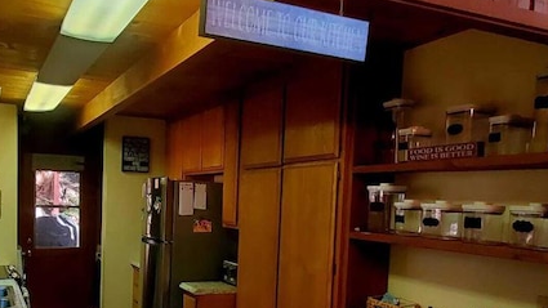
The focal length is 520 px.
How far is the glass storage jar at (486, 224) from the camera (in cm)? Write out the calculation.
Opposite edges: (462, 221), (504, 221)
Real size ≈ 17.4 cm
Size in pixels = 504 - 462 = 42 px
Distance = focal length * real size / size in pixels = 520 * 17.4 / 42 = 215.4 cm
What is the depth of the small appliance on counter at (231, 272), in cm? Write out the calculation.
Opposite edges: (230, 260), (229, 284)
Real size ≈ 20.0 cm
Size in pixels = sqrt((230 - 229)^2 + (284 - 260)^2) = 24 px
Distance = focal length * real size / size in pixels = 520 * 20.0 / 24 = 433.3 cm
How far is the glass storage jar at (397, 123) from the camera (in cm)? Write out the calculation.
Opposite edges: (406, 98), (393, 162)
Real size ≈ 33.6 cm
Size in pixels = sqrt((406 - 393)^2 + (162 - 98)^2) = 65 px
Distance = focal length * real size / size in pixels = 520 * 33.6 / 65 = 268.8 cm
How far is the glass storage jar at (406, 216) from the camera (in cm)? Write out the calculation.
Opposite edges: (408, 199), (408, 233)
Real size ≈ 16.7 cm
Size in pixels = 233 - 199 = 34 px
Distance = focal length * real size / size in pixels = 520 * 16.7 / 34 = 255.4 cm
